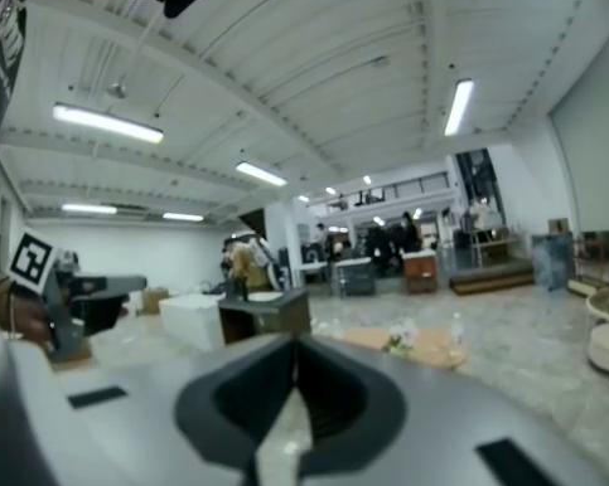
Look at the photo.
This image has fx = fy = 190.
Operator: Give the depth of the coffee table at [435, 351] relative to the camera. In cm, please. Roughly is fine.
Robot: 86
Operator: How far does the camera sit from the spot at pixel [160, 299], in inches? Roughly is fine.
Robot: 169
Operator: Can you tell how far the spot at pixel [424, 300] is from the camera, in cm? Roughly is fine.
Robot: 291
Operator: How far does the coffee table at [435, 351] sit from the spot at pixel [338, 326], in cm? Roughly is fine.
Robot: 59
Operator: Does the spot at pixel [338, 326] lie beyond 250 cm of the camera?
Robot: no
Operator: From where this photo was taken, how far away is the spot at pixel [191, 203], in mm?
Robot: 4637
